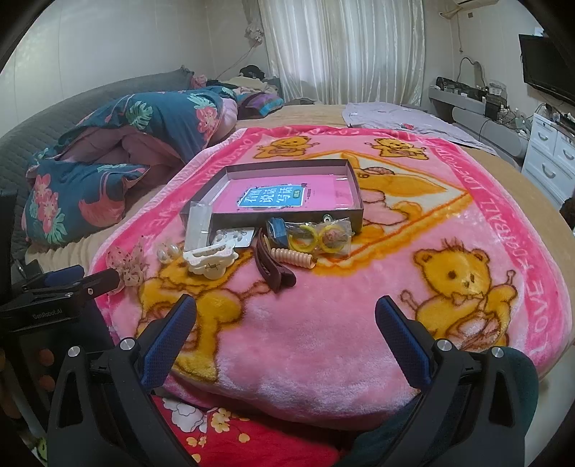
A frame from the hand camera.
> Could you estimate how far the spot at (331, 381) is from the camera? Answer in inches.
7.2 in
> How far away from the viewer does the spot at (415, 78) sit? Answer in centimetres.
193.6 cm
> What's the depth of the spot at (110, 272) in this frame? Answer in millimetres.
144 mm
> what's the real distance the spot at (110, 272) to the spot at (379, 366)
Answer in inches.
10.6 in
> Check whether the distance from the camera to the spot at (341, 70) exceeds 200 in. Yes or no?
no
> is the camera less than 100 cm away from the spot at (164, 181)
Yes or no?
yes
